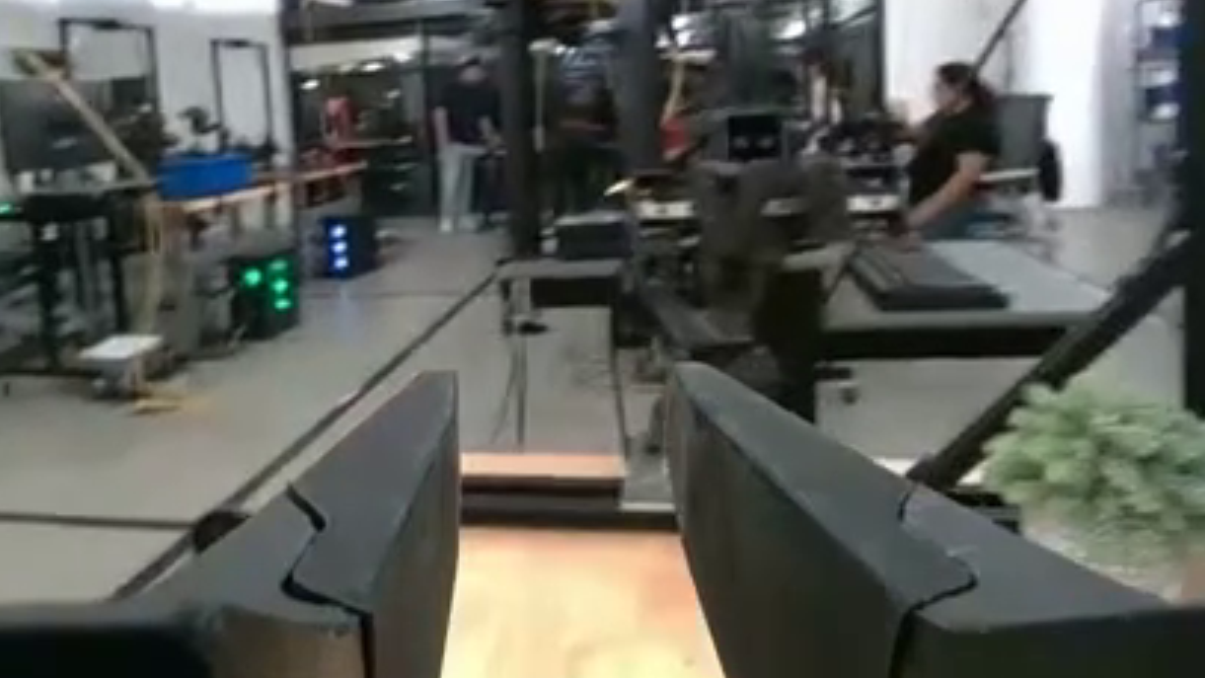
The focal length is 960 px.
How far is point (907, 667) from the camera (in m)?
0.059
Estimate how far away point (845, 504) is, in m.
0.071
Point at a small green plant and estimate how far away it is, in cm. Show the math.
Pixel: (1105, 466)
Opposite edges: (1100, 537), (1147, 396)
Size in pixels = √((1147 − 1100)² + (537 − 396)²) = 149 px
Real size ≈ 10.3 cm
Distance = focal length × real size / size in pixels = 960 × 10.3 / 149 = 66.4 cm
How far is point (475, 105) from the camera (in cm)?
582.5
